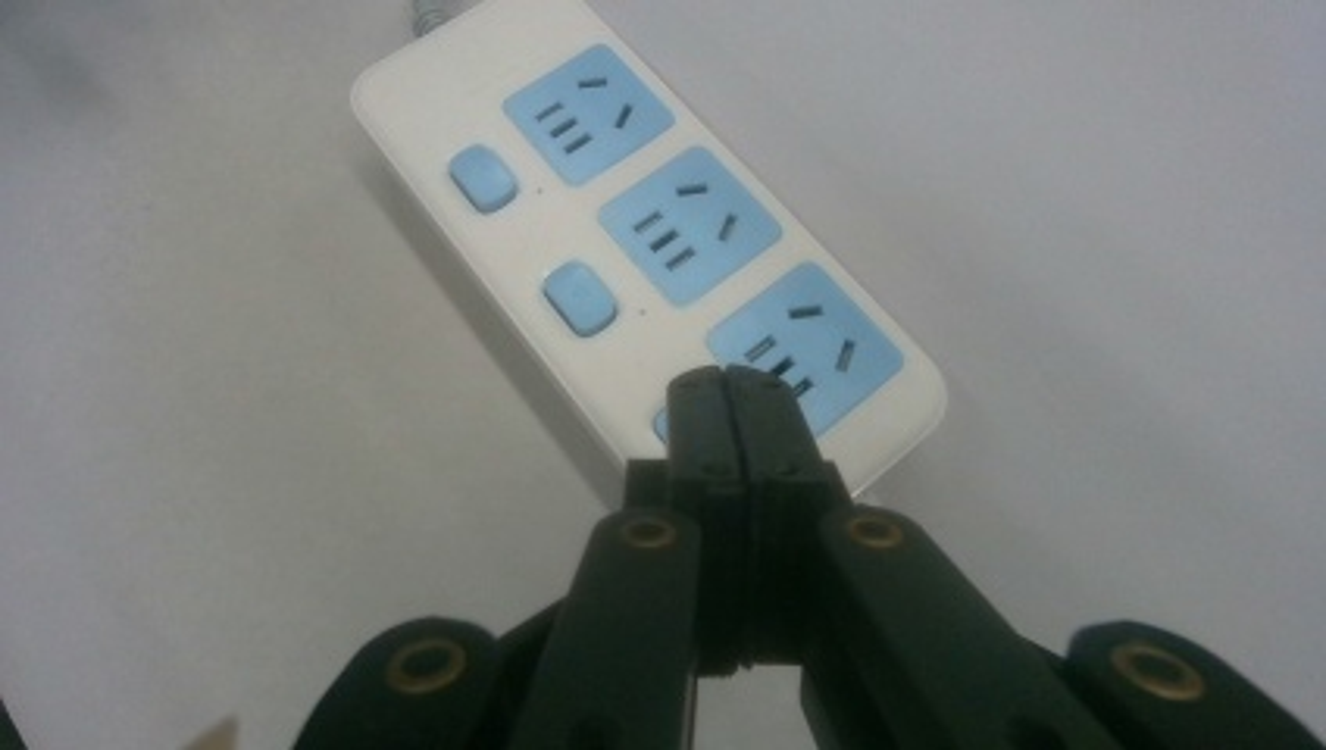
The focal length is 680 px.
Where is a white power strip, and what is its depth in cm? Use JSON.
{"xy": [652, 270], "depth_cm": 16.2}
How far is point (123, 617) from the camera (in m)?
0.165
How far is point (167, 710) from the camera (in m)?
0.159
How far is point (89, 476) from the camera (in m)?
0.176
